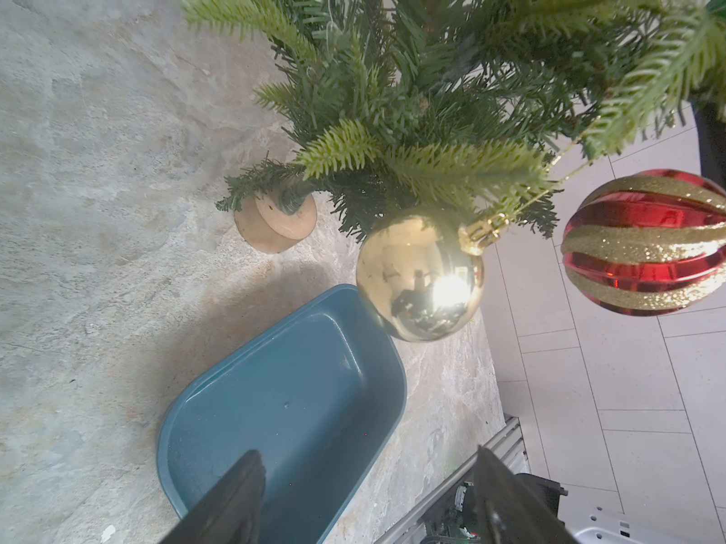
Question: How far should the end effector advance along its axis to be level with the dark teal tray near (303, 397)?
[a] 33.5 centimeters
[b] 18.5 centimeters
Answer: b

Question: How far should the end effector advance along its axis to be level with the gold ball?
[a] 7.8 centimeters
[b] 4.7 centimeters
Answer: b

Question: is the dark teal tray more right than the gripper fingers
[a] No
[b] Yes
Answer: a

Question: Tell me the up/down offset of the gold ball relative to the end effector's line of sight in the wrist image.
[a] up: 3.6 centimeters
[b] down: 3.6 centimeters
Answer: a

Question: The gold ball, left or right of the fingertips, and how much?
Answer: Right: 1.8 centimeters

